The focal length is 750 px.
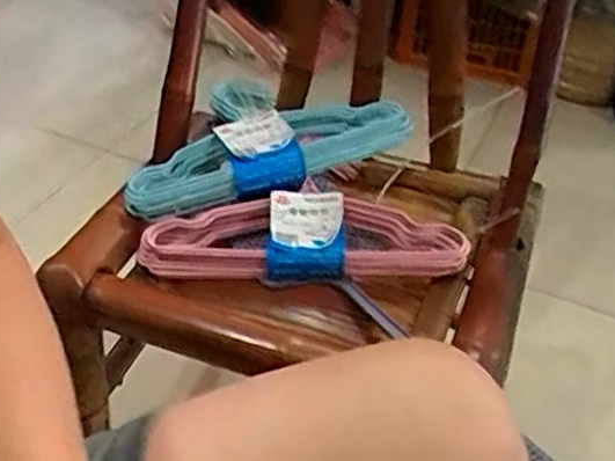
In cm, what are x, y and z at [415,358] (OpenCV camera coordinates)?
(6.4, 7.6, 44.3)

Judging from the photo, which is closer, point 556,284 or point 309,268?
point 309,268

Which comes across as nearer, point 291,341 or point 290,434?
point 290,434

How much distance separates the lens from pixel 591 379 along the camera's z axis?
0.981m

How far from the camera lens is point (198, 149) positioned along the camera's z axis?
0.753 meters

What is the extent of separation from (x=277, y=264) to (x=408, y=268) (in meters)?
0.116

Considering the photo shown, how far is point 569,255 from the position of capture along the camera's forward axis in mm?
1154

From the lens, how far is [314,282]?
666 mm

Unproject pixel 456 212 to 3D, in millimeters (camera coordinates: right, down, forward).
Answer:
(154, -18, 769)

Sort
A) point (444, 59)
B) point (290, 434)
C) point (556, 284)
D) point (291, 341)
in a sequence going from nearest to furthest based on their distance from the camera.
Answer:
point (290, 434) → point (291, 341) → point (444, 59) → point (556, 284)

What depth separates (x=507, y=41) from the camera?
153.0 cm

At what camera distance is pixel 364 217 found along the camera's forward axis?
0.716 m

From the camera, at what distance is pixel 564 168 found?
4.544 feet

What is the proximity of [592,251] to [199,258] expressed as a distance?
0.723 meters

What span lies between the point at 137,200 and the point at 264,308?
15.9 cm

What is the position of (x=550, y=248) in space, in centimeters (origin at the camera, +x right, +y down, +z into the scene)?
(37.8, 2.8, 116.2)

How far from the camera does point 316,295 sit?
662 millimetres

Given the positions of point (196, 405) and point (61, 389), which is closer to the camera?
point (61, 389)

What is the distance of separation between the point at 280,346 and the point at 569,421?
49.9 centimetres

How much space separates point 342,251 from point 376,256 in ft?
0.105

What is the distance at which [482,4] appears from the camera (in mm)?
1531

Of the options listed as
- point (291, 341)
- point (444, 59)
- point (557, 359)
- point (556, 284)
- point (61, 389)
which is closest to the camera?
point (61, 389)

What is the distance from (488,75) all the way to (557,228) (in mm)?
483
